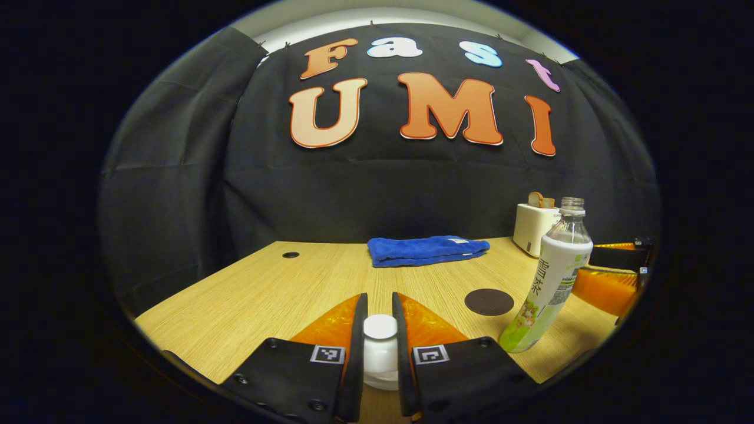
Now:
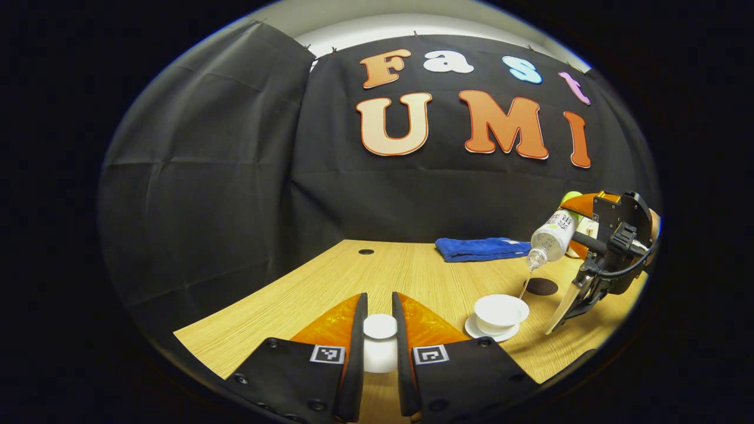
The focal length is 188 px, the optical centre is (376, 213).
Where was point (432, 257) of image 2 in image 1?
[360, 261]
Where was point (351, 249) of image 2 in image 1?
[277, 252]
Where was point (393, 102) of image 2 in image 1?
[326, 90]
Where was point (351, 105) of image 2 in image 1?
[285, 98]
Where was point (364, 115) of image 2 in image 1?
[296, 106]
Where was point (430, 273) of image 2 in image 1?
[349, 281]
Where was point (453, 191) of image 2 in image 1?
[385, 184]
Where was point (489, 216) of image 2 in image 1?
[431, 211]
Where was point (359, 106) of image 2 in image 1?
[292, 97]
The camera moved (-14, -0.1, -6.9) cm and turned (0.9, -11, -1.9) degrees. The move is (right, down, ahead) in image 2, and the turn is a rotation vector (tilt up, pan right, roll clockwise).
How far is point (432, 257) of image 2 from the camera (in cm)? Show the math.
In image 1: (360, 261)
Lens distortion: too large to triangulate
Estimated depth ≈ 61.5 cm
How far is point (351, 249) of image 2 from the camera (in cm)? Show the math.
In image 1: (277, 252)
Lens distortion: too large to triangulate
Estimated depth ≈ 71.0 cm
